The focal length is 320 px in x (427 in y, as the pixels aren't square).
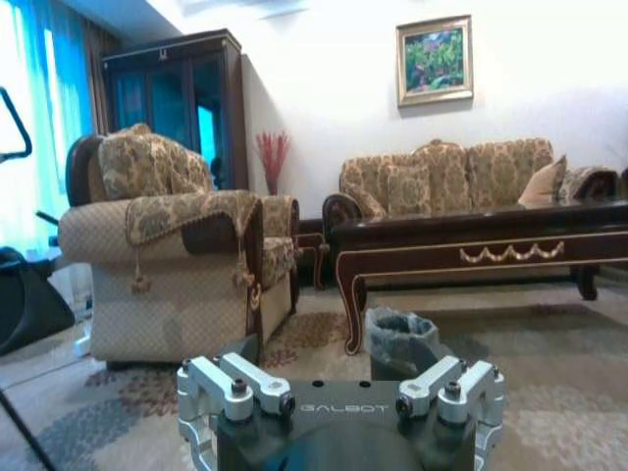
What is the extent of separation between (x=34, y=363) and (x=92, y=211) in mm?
926

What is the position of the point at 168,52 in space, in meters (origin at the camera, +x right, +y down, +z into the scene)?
(-1.627, -1.507, 3.440)

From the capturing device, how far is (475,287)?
2546 mm

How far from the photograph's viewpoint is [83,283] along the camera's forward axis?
302.5 centimetres

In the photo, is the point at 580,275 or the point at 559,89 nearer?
the point at 580,275

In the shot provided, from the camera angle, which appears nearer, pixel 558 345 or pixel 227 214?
pixel 227 214

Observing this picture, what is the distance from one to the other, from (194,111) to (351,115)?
1.749 metres

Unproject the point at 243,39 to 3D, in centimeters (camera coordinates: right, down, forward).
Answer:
(-88.0, -175.9, 376.3)

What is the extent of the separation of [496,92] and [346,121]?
157.8cm

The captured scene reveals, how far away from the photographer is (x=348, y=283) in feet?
5.319

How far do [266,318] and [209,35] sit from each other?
2630mm

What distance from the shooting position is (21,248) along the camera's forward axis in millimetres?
2804

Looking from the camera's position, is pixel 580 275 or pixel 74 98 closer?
pixel 580 275

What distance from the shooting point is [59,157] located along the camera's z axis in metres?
3.240

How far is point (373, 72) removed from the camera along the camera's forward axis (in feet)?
11.571

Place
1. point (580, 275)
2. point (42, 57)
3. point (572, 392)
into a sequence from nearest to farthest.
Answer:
point (572, 392) → point (580, 275) → point (42, 57)

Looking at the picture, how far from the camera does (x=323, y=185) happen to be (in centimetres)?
368.6

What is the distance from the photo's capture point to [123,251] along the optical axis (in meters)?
1.478

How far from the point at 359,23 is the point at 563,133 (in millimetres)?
2299

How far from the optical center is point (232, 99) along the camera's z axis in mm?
3496

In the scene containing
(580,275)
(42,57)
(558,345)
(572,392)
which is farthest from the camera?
(42,57)

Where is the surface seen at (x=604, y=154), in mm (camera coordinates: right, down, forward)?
(2882, -622, 3172)

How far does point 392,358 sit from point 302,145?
9.657ft
